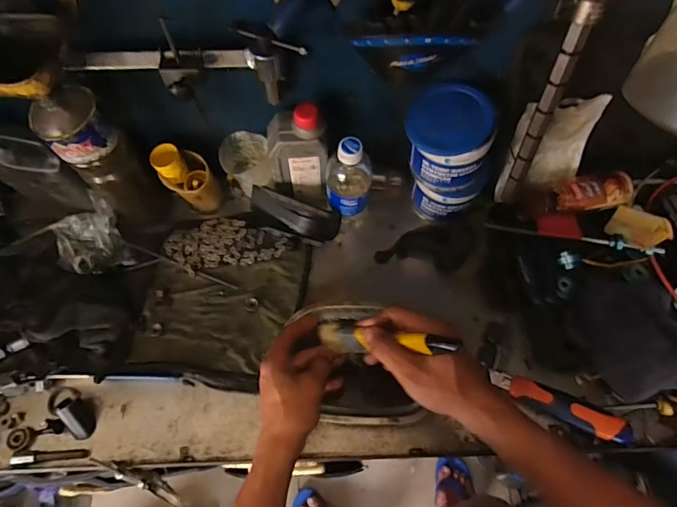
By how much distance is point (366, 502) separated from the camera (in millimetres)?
1296

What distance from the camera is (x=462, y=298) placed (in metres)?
0.625

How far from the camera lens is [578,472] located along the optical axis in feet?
1.205

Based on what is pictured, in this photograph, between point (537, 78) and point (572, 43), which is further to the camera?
point (537, 78)

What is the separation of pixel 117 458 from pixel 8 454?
14.6 cm

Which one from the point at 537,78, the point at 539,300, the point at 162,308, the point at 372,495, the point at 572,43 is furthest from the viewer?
the point at 372,495

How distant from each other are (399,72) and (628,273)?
15.51 inches

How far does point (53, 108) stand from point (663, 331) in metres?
0.714

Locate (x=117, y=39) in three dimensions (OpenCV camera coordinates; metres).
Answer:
(-0.240, -0.233, 0.484)

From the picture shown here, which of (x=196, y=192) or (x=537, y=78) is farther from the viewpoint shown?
(x=196, y=192)

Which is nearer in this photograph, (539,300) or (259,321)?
(539,300)

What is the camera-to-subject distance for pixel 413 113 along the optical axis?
540mm

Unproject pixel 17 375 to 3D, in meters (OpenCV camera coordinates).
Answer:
(-0.404, 0.153, 0.561)

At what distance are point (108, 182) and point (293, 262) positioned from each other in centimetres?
27.1

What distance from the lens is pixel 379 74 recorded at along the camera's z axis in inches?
20.95

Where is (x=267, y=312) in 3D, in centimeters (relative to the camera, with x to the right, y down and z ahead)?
(-10.0, 8.4, 63.3)

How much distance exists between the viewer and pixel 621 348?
1.638ft

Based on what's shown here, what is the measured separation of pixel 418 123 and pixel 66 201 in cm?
50.6

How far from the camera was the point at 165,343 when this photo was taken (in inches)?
23.87

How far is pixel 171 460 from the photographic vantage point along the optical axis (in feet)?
1.812

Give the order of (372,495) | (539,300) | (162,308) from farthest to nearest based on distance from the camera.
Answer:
(372,495)
(162,308)
(539,300)

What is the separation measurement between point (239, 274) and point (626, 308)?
0.502m

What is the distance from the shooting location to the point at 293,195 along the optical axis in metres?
0.671
